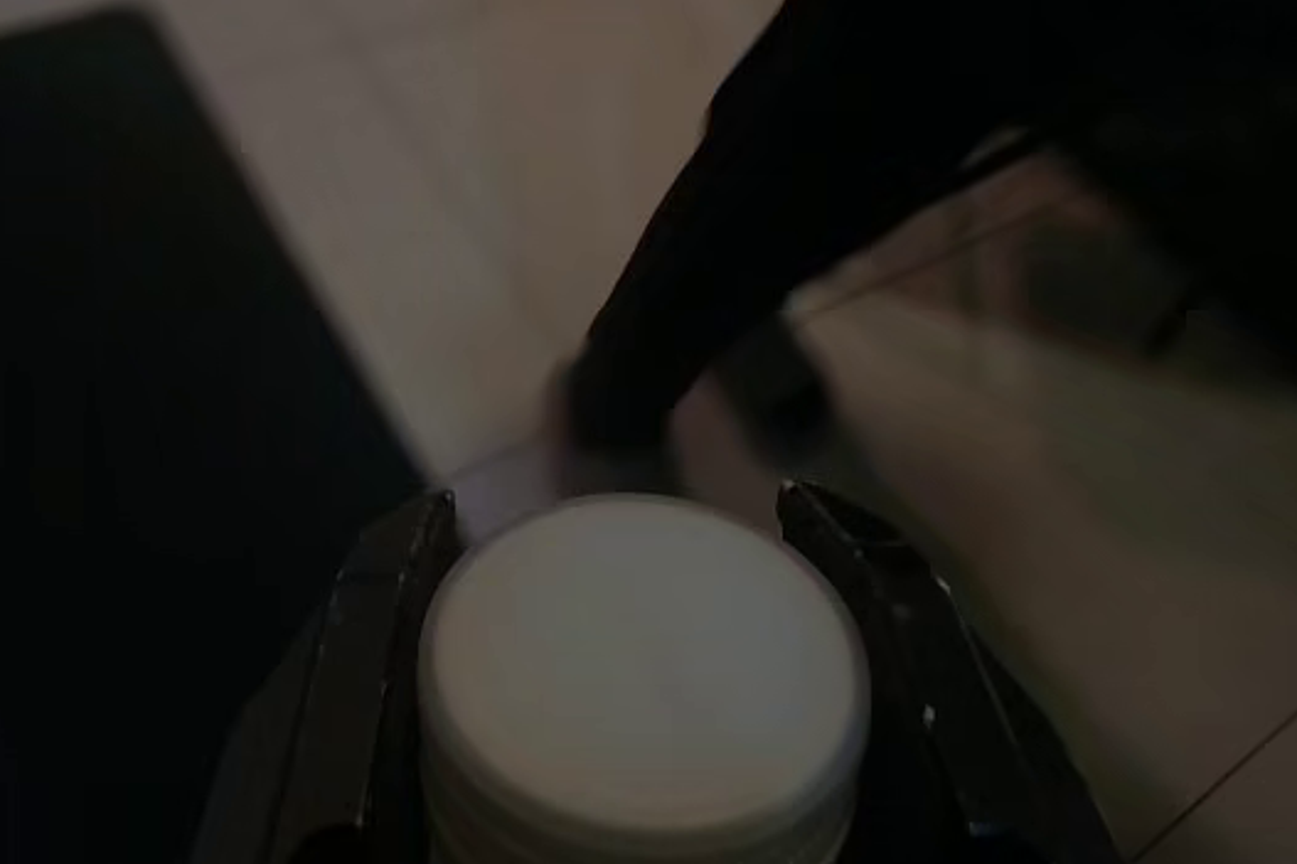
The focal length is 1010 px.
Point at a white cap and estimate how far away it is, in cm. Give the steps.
Pixel: (646, 675)
Edges: (424, 722), (865, 722)
Size in the image = 865 - 424 = 441 px
Real size ≈ 3.1 cm
Depth = focal length · real size / size in the image = 1010 · 3.1 / 441 = 7.1 cm
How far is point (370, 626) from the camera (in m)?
0.077
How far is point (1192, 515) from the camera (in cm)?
83.8
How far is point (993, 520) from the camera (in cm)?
81.0
